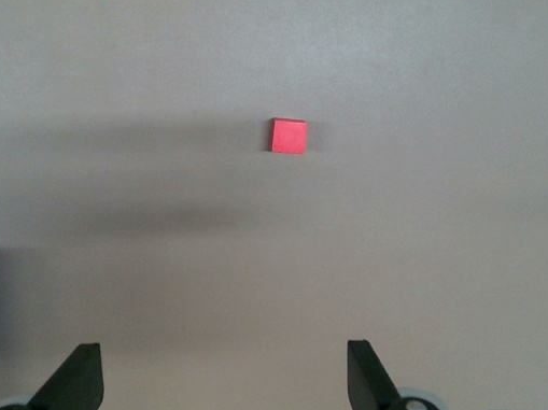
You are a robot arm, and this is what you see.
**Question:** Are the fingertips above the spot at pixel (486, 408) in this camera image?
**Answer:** Yes

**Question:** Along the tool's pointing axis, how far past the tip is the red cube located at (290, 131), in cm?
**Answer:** 30.7 centimetres

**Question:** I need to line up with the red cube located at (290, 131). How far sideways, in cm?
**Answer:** Right 5.4 centimetres

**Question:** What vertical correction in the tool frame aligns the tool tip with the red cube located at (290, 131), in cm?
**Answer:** Up 9.7 centimetres

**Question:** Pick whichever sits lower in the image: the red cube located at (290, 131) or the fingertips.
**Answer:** The fingertips

